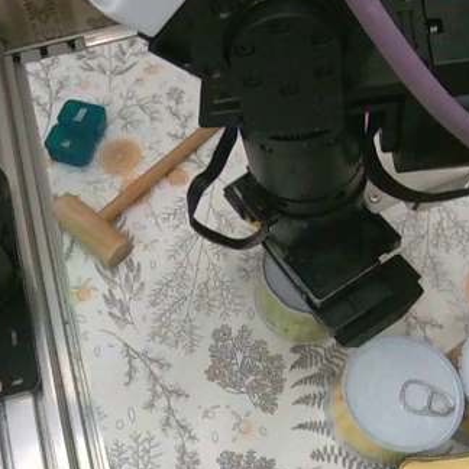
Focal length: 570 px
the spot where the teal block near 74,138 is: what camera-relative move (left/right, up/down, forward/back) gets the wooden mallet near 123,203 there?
1.8 in to the left, 2.4 in up, 0.7 in forward.

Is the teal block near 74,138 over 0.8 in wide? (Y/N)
Y.

